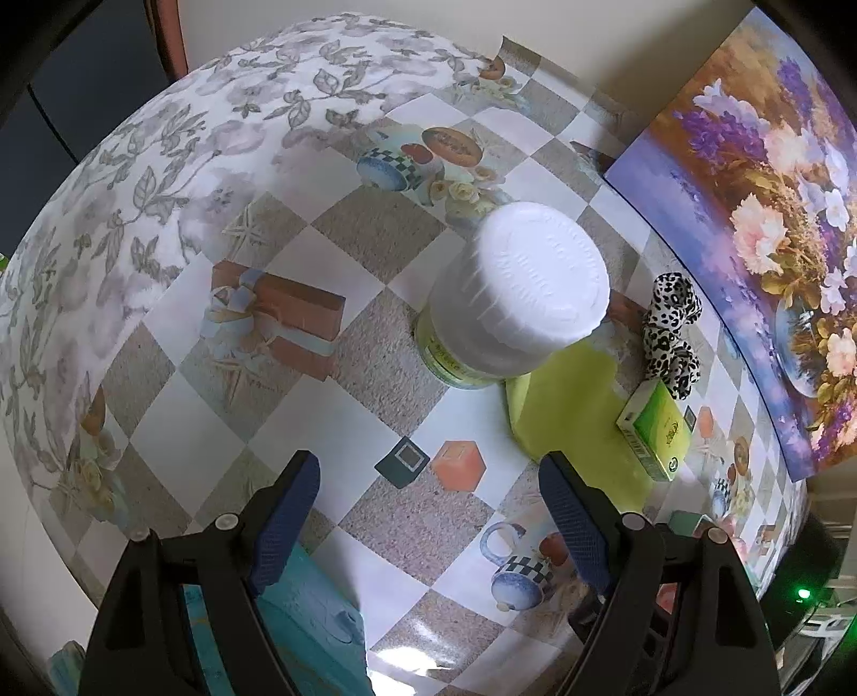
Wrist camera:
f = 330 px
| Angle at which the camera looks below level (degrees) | 73 |
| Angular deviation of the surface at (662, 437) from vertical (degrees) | 89 |
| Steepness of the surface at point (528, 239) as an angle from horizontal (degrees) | 1 |
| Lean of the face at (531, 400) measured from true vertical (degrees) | 87 |
